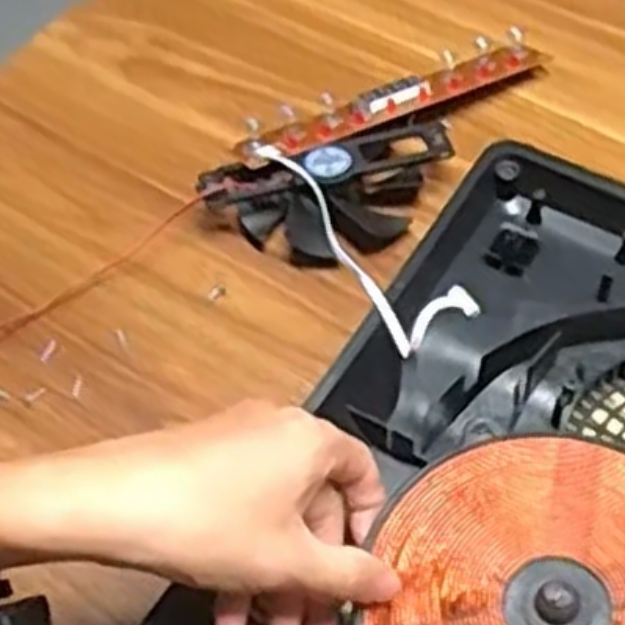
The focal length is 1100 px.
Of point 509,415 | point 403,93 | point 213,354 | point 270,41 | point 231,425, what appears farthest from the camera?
point 270,41

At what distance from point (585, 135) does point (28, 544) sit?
44.1cm

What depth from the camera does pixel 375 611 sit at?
1.402ft

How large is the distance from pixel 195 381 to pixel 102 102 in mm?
235

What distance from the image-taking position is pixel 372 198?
626 mm

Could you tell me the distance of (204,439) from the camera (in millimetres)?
400

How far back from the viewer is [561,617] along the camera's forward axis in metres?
0.419

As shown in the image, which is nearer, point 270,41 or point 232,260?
point 232,260

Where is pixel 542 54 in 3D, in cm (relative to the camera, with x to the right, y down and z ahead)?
(14.2, -15.9, 68.7)

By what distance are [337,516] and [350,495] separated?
12 mm

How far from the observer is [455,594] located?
0.430m

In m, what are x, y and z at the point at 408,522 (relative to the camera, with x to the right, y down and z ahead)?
(0.040, 0.087, 0.450)

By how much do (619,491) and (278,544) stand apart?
0.156m

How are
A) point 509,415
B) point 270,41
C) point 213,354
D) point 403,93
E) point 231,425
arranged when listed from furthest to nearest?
point 270,41 > point 403,93 > point 213,354 > point 509,415 > point 231,425

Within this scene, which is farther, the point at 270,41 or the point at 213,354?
the point at 270,41

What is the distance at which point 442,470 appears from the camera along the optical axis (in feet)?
1.523

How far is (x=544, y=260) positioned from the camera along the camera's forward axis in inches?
22.11

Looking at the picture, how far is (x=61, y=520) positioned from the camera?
14.53 inches

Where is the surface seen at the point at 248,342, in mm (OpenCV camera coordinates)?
(-34, 16, 583)

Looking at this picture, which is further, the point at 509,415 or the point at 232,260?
the point at 232,260

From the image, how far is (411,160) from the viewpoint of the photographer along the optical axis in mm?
631

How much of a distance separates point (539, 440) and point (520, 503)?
31 mm
